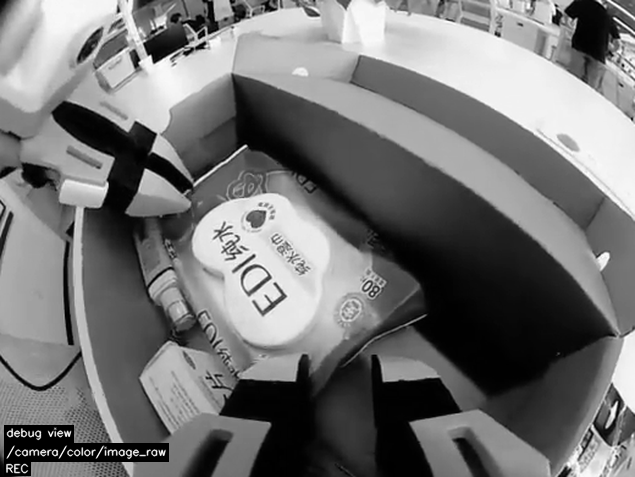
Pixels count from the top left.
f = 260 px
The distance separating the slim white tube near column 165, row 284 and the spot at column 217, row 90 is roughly 15.6 centimetres.
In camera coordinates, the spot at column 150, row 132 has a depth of 14.7 centimetres.
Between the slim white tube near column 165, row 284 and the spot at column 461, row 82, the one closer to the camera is the slim white tube near column 165, row 284.
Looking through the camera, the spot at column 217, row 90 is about 17.8 centimetres away.
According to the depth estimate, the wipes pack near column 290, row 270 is 13.6 centimetres from the camera.
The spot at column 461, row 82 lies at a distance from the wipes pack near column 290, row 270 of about 37.0 centimetres.
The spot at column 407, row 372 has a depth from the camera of 8.5 centimetres.
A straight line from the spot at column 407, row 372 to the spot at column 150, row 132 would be 21.1 centimetres long.
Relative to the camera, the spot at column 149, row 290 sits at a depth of 14.9 centimetres.
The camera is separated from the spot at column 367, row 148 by 11.0 centimetres.
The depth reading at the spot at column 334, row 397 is 12.2 centimetres.
